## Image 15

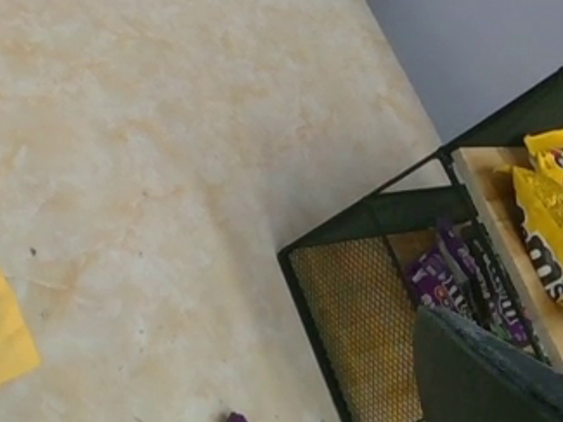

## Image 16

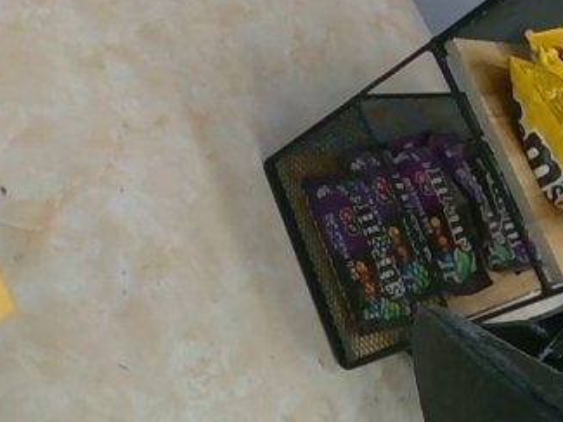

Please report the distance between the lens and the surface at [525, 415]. 10.3 centimetres
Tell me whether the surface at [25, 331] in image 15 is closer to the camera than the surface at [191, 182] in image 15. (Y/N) Y
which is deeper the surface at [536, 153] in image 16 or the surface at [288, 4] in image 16 The surface at [288, 4] in image 16
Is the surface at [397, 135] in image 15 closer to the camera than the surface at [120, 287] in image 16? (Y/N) N
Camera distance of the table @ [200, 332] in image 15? 49.2 centimetres
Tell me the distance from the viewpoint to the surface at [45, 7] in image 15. 52.2 centimetres
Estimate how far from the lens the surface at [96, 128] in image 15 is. 50.6 centimetres
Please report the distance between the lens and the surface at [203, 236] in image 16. 48.5 centimetres
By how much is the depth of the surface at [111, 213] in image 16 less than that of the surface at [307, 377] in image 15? 10.2 centimetres
